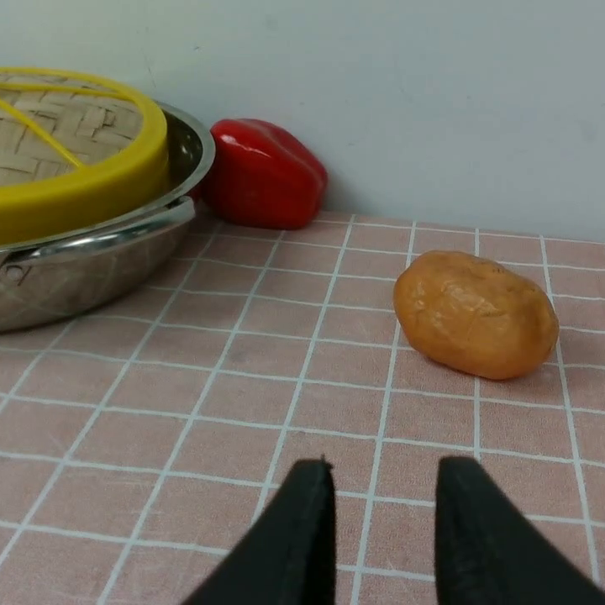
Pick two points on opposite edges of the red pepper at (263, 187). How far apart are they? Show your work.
True span ≈ 7.5 cm
Endpoints: (258, 227), (273, 124)
Apparent span = √((273 − 258)² + (227 − 124)²) = 104 px
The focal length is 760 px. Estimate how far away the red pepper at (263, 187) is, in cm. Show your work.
Distance from the camera = focal length × true span ÷ apparent span = 760 × 7.5 ÷ 104 = 54.8 cm
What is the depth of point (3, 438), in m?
0.37
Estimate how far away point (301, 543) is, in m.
0.09
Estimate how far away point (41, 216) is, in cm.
40.4
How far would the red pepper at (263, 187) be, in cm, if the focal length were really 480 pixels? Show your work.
Distance from the camera = focal length × true span ÷ apparent span = 480 × 7.5 ÷ 104 = 34.6 cm
